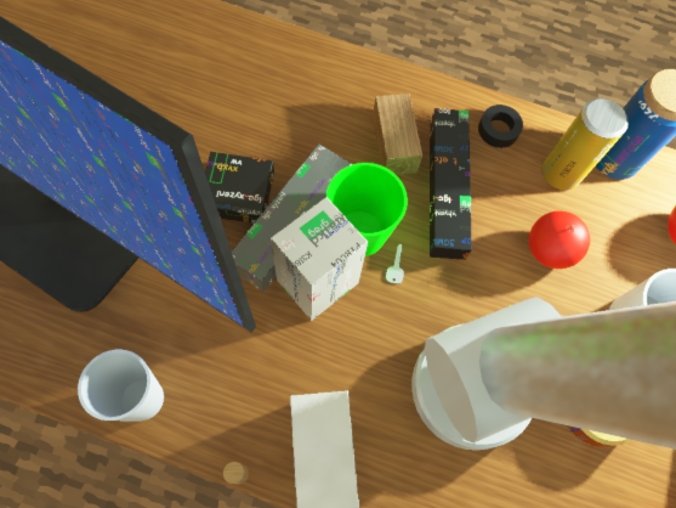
Prompt: What's the camera's distance to the can located at x=584, y=144?
Options: 68 centimetres | 135 centimetres
Response: 68 centimetres

Prompt: does the box located at x=318, y=258 sit closer to the lens than the key located at x=396, y=269 does
Options: Yes | No
Response: Yes

Prompt: Please determine whether the surface at x=517, y=85 is closer to the camera than the cup located at x=369, y=201.
Options: Yes | No
Response: No

